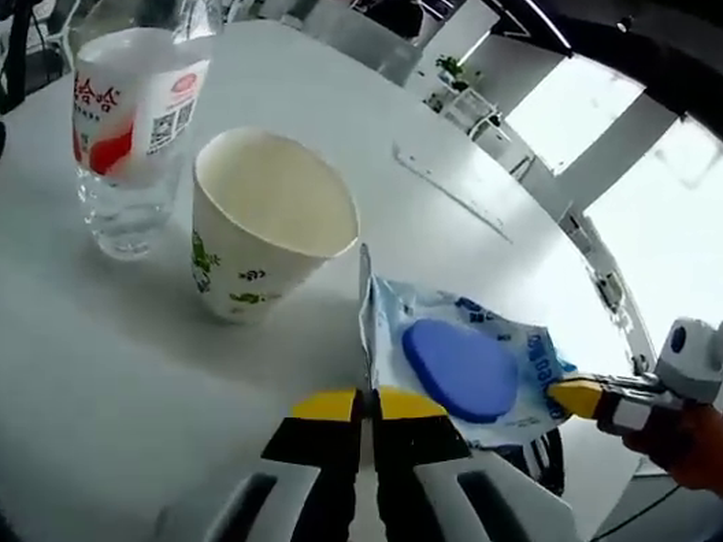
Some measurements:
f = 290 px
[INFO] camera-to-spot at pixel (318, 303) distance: 18.5 cm
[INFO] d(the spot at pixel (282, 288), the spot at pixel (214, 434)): 7.9 cm
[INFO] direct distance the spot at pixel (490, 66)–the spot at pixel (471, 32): 77.8 cm
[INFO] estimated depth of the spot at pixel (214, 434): 10.6 cm
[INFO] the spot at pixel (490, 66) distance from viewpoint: 401.9 cm
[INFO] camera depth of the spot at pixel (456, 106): 266.2 cm
